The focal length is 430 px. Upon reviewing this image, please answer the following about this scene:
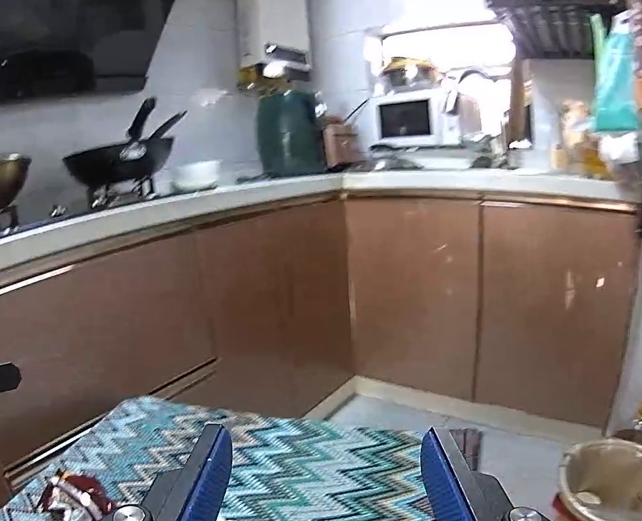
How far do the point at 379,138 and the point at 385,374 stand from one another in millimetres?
1023

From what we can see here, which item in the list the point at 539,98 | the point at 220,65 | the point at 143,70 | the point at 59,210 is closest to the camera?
the point at 59,210

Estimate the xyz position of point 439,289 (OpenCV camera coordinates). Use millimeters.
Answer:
(360, 82, 1263)

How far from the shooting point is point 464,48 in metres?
1.659

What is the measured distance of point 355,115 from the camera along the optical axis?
189.4 centimetres

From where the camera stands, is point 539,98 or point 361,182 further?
point 539,98

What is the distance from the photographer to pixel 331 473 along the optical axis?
491mm

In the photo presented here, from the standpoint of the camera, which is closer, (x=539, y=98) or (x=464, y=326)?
(x=464, y=326)

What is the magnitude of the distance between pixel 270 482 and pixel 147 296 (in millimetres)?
487

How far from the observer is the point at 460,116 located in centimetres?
159.6

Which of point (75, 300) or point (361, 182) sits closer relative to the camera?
point (75, 300)

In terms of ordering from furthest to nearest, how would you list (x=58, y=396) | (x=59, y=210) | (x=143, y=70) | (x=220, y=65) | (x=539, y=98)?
(x=220, y=65)
(x=539, y=98)
(x=143, y=70)
(x=59, y=210)
(x=58, y=396)

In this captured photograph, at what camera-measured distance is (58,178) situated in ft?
3.733

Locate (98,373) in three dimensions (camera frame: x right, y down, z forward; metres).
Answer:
(-0.428, 0.202, 0.719)

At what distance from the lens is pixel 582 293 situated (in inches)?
39.74

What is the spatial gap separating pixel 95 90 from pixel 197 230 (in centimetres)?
71.5

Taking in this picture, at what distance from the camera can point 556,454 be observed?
105.2 cm

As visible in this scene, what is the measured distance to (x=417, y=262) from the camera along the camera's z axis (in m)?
1.289

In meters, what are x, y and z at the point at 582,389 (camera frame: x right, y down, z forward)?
(0.774, 0.354, 1.047)

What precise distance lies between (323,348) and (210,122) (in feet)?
3.262

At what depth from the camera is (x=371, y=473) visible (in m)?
0.485

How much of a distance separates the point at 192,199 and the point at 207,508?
865mm

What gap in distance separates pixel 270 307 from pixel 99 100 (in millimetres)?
905
